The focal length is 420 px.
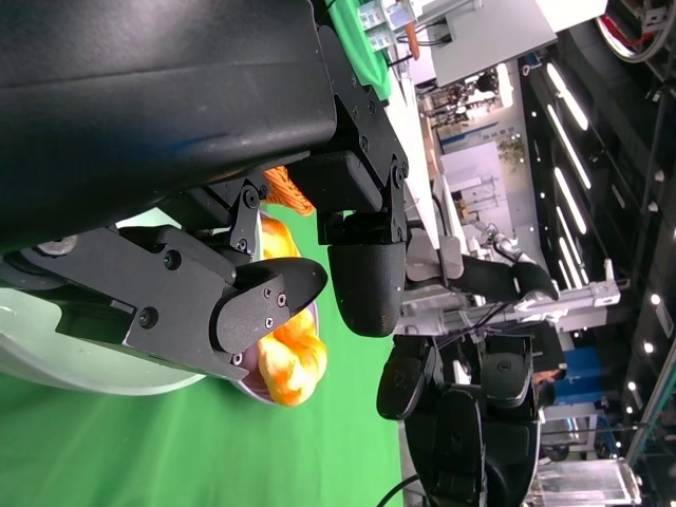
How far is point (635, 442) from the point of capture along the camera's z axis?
16.947 ft

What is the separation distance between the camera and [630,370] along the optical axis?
5.33 metres

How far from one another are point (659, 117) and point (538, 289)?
3.09 meters

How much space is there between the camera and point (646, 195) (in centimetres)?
438.9

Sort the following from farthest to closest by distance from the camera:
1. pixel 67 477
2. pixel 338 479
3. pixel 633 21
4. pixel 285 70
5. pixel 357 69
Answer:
pixel 633 21, pixel 357 69, pixel 338 479, pixel 67 477, pixel 285 70

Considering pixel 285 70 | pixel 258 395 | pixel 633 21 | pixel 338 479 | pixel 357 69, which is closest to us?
pixel 285 70

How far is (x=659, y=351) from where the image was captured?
5056mm

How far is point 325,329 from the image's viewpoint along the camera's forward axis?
58.4 cm

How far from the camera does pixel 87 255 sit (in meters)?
0.07

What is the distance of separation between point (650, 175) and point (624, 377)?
106.30 inches

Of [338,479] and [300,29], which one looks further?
[338,479]

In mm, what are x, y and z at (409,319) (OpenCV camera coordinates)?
(461, 472, 2999)

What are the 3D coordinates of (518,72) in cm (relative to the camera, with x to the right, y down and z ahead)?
(214.3, -226.4, 508.5)

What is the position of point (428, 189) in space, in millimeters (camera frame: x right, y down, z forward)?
(319, -250, 1596)

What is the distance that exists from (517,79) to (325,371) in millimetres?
5552

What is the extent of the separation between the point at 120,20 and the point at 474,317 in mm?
2845

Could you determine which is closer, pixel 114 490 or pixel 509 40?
pixel 114 490

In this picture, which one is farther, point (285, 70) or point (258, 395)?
point (258, 395)

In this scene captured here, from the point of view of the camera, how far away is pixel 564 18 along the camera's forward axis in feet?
6.74

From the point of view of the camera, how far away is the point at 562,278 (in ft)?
18.45

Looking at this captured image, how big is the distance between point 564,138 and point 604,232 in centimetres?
130.2

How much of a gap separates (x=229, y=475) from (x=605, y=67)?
5516 mm

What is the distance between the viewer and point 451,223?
8.227 ft
